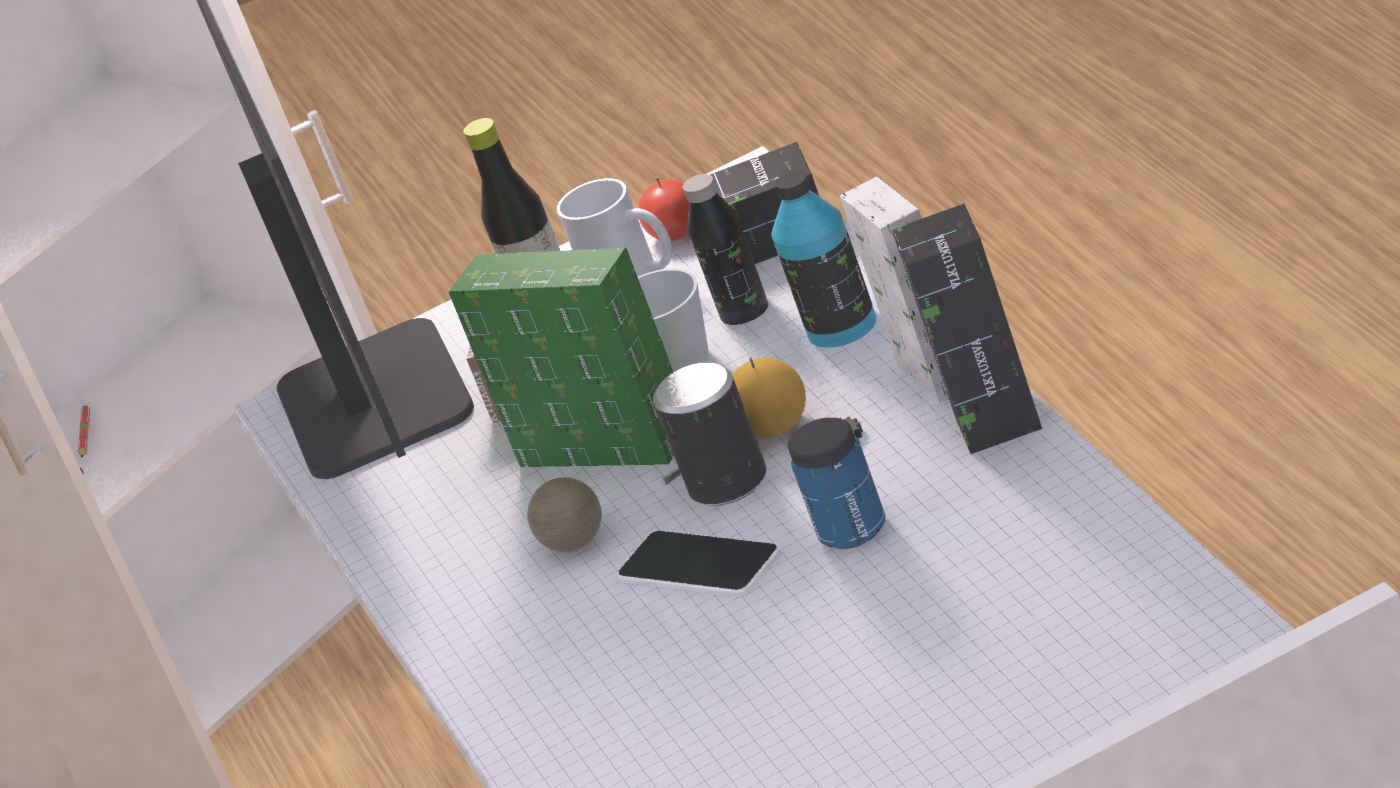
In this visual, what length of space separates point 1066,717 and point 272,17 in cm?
338.1

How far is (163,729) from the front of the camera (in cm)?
439.2

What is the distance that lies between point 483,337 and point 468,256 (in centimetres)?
181.0

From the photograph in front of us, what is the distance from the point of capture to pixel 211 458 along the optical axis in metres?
4.98

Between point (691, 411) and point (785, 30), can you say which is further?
point (785, 30)

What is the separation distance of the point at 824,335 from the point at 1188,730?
0.91 metres

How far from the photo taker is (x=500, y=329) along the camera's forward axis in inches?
145.40

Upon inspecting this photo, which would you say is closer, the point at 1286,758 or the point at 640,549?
the point at 1286,758

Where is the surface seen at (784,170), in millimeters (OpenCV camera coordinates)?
(82, -217, 3953)

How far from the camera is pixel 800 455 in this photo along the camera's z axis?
346.6 centimetres

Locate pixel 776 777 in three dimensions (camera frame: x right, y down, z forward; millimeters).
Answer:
(62, 309, 3276)

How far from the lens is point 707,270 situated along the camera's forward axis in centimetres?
385.8

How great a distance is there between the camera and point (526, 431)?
3.76 metres

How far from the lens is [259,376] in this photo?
4.72m

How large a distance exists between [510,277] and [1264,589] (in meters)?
1.07

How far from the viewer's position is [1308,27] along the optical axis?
5311 mm

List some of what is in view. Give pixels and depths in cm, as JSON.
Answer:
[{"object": "bottle", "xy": [820, 265], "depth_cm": 374.6}, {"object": "can", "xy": [710, 434], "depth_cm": 358.7}]

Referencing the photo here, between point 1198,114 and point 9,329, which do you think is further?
point 1198,114
